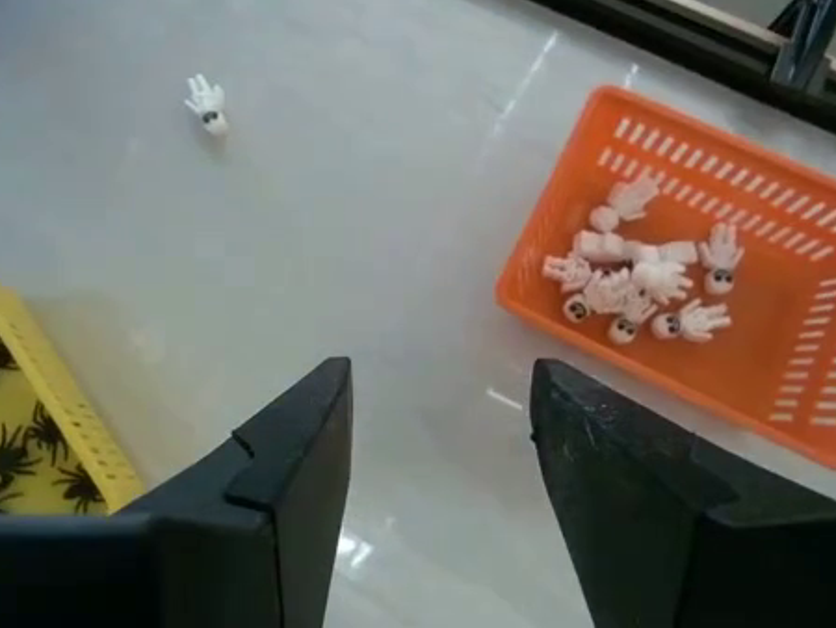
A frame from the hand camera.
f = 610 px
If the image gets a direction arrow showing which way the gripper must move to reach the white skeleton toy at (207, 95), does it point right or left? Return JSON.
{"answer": "left"}
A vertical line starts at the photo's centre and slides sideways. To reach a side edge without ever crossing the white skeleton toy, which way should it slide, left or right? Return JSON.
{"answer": "right"}
